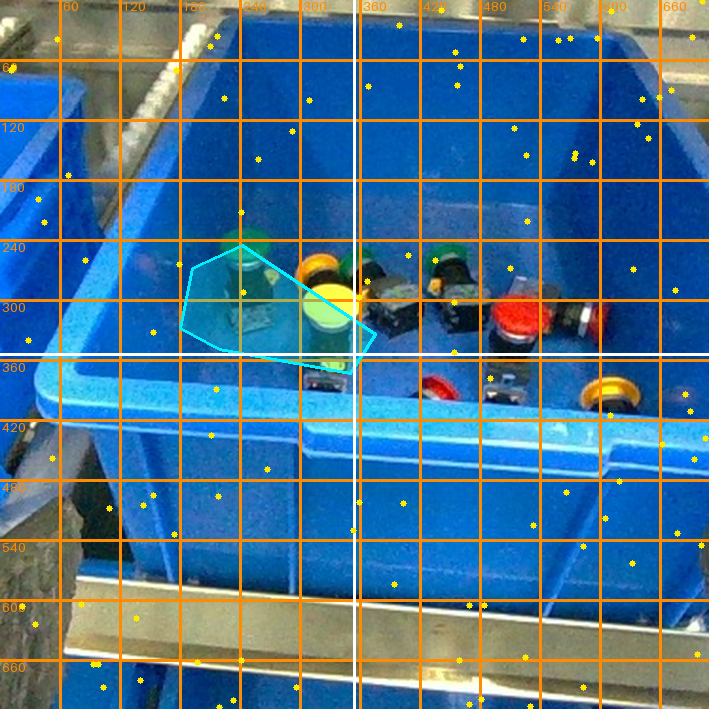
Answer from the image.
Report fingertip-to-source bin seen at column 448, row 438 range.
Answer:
0.21 meters
